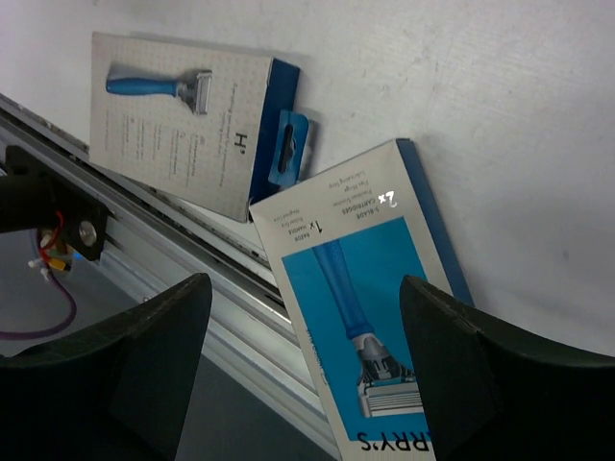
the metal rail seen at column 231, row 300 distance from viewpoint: 33.5 centimeters.
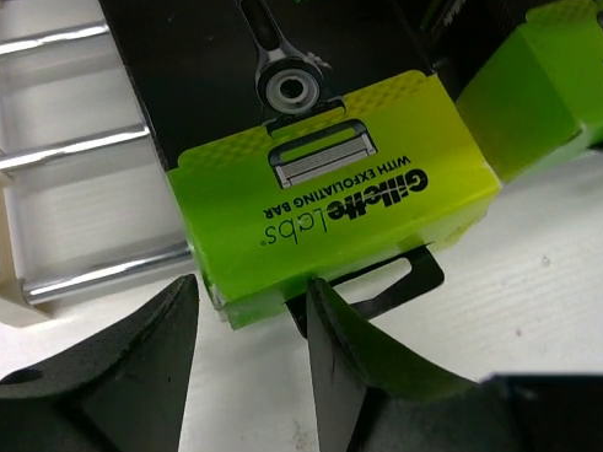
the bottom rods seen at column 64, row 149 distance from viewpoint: 20.1 centimeters.
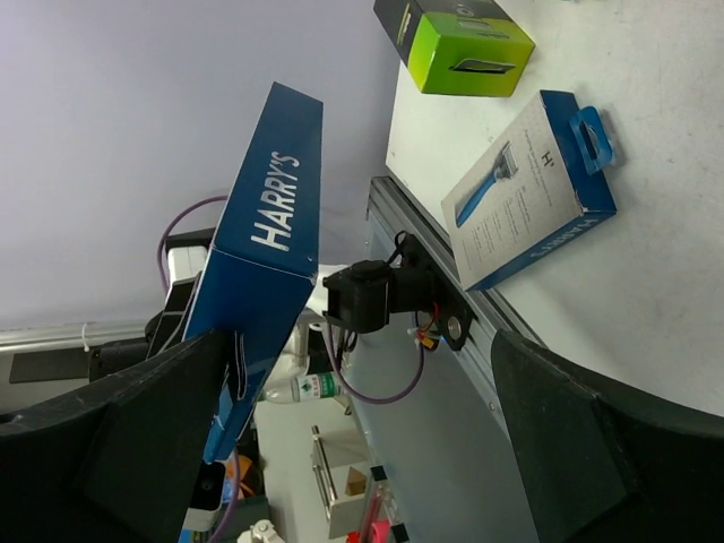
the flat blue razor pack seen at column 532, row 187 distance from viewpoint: 37.0 centimeters.
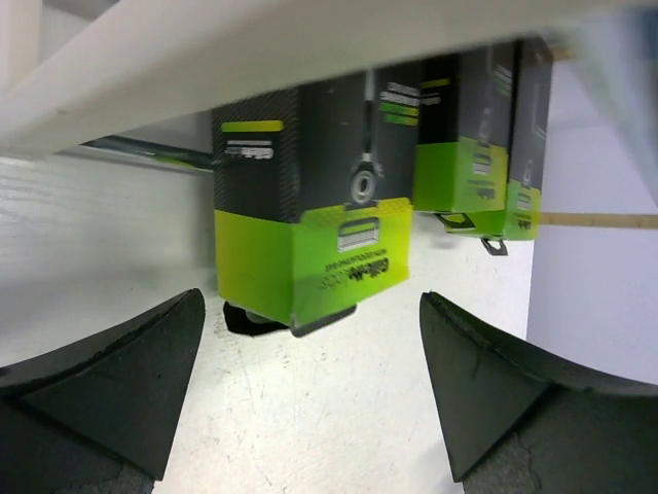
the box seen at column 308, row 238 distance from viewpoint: 16.9 centimeters.
